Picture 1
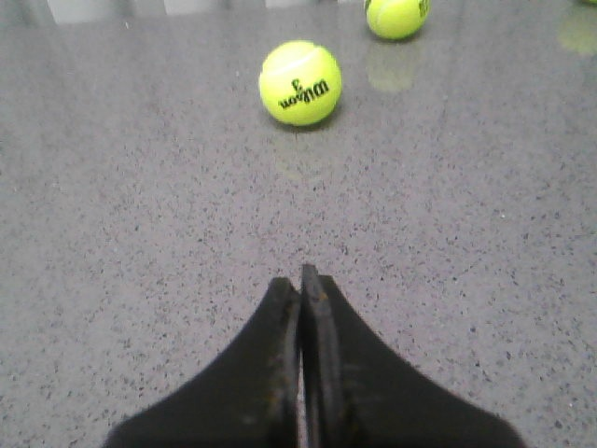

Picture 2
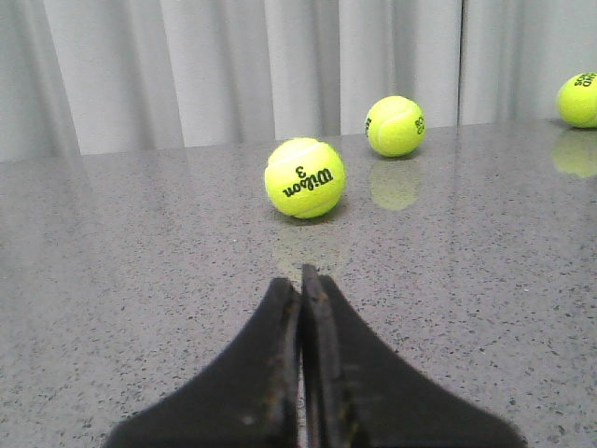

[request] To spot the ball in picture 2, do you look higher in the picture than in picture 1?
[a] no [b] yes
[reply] [a]
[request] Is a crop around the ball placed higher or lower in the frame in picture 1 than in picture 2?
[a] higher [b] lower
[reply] [a]
